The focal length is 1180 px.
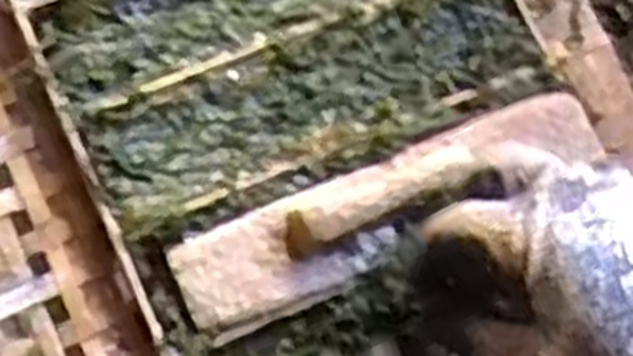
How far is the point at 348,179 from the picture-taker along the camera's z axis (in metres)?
0.55

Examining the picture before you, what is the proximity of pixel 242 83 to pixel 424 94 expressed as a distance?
88mm

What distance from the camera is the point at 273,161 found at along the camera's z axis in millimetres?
545

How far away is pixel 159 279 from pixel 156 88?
0.294 ft

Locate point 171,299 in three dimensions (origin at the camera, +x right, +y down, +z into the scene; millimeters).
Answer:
(-64, 54, 523)

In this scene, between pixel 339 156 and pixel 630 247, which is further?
pixel 339 156

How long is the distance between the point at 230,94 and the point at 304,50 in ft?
0.14

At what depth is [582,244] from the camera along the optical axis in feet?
1.33

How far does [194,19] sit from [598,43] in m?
0.20

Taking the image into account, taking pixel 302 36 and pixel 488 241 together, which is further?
pixel 302 36

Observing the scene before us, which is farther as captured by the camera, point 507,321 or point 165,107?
point 165,107

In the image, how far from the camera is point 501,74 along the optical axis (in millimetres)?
570

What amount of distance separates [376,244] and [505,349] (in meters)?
0.11

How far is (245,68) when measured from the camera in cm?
55.5

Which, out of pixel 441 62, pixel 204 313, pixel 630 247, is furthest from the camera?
pixel 441 62

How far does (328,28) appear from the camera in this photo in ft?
1.84

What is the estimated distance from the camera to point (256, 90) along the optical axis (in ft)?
1.82

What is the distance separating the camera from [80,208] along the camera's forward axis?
0.55m

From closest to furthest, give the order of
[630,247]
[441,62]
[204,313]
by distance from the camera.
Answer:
[630,247], [204,313], [441,62]

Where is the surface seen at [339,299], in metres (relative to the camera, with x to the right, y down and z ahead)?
(0.010, 0.054, 0.524)

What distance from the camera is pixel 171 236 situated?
0.53 metres

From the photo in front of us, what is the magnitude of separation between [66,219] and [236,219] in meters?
0.08

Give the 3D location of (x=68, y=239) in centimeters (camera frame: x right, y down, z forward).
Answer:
(-11.5, 2.8, 54.8)
